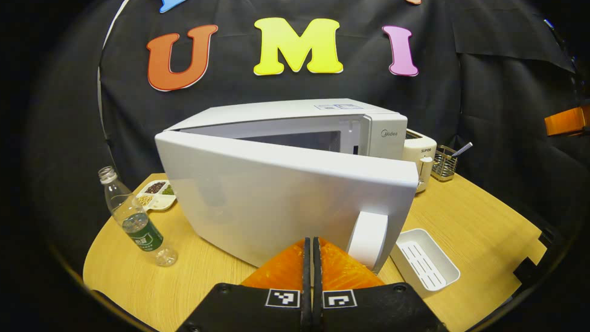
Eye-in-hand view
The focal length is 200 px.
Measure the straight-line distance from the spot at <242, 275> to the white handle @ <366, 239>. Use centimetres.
Around 25.9cm, point to point.
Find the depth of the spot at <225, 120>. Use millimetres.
Roughly 270mm.
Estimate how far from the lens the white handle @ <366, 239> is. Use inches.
Close to 4.4in.
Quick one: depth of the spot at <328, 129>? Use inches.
About 11.4in.
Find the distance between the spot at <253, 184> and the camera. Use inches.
The depth is 6.4in.
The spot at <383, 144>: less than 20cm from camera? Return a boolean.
False
